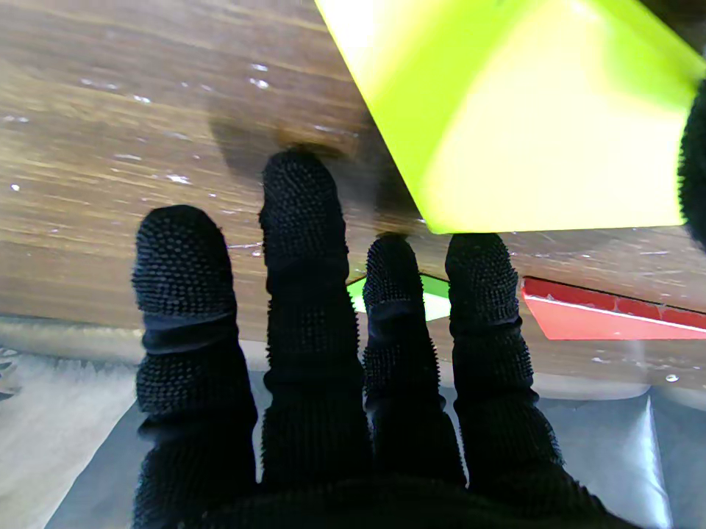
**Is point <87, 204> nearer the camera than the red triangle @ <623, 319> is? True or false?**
True

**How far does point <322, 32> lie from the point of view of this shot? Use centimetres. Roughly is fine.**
7 centimetres

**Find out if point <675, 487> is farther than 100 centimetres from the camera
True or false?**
False

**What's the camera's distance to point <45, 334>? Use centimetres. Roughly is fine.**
44 centimetres

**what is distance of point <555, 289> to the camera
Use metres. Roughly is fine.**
0.16 metres

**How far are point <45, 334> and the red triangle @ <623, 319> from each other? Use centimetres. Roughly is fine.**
52 centimetres

